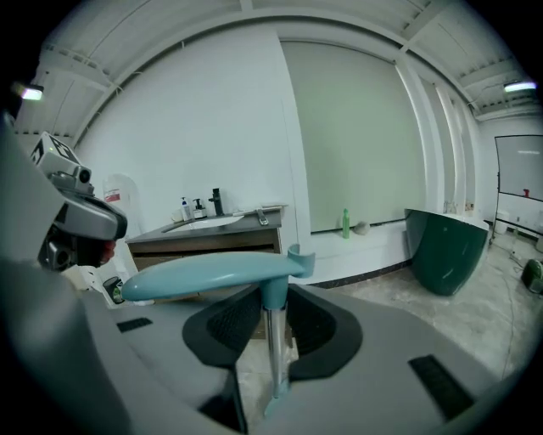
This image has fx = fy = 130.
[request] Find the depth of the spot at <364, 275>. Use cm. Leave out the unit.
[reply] 101.2
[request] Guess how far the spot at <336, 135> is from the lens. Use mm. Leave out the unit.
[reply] 908
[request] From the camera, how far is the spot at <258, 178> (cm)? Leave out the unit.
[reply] 82.6
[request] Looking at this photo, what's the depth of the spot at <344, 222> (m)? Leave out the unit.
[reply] 0.978
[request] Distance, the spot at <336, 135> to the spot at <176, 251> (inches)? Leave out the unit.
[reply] 52.5
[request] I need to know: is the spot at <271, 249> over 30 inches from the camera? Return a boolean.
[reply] false
